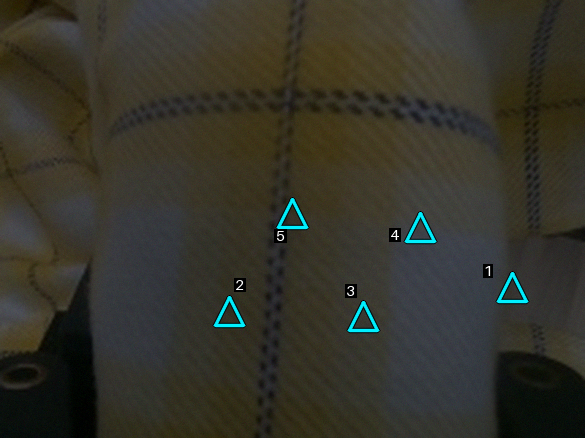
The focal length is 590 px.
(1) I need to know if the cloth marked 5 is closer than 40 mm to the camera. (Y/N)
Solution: N
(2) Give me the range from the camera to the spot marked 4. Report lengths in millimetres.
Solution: 61
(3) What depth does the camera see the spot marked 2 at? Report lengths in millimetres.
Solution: 61
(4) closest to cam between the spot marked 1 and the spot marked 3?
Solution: spot marked 3
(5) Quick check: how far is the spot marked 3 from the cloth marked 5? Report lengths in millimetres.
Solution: 12
